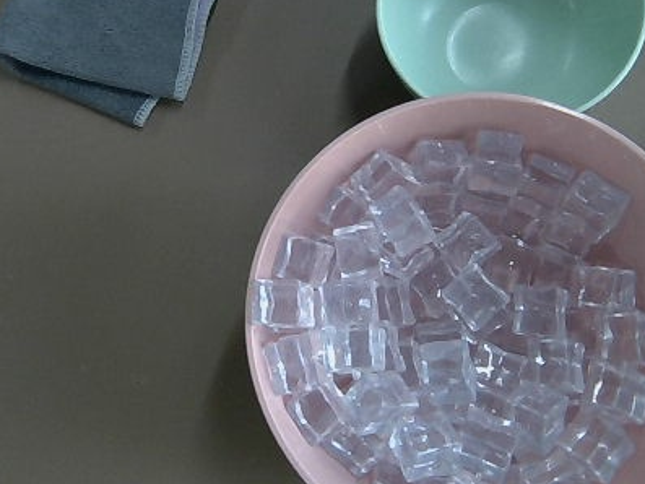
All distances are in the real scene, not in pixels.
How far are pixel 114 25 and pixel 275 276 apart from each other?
21.3 centimetres

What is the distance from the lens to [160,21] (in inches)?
17.62

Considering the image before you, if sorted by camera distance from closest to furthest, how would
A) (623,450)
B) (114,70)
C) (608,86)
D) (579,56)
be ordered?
1. (623,450)
2. (608,86)
3. (579,56)
4. (114,70)

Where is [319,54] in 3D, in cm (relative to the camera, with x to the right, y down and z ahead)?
(-0.2, -11.2, 44.8)

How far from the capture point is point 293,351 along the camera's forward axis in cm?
33.3

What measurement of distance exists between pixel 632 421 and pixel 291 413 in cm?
15.3

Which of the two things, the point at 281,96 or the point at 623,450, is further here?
the point at 281,96

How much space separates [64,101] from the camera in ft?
1.485

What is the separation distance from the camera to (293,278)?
0.343 meters

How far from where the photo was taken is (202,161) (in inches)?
17.31

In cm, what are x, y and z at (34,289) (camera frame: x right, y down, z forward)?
(-16.8, 2.8, 43.2)

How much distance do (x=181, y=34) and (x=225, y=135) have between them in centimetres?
6.7

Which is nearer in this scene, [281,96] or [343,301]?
[343,301]

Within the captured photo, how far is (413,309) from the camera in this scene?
374mm

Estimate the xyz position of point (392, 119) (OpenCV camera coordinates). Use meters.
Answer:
(0.032, -0.056, 0.344)

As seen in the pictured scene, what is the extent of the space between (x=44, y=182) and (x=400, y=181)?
0.725ft

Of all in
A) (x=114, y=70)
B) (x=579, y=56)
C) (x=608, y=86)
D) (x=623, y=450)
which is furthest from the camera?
(x=114, y=70)

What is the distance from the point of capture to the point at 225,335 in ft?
1.379

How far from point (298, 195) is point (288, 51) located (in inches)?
5.69

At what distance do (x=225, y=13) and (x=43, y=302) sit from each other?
206 millimetres

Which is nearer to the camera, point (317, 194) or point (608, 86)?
point (317, 194)

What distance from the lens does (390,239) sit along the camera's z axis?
35.7 cm

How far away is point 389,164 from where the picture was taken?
1.169 feet
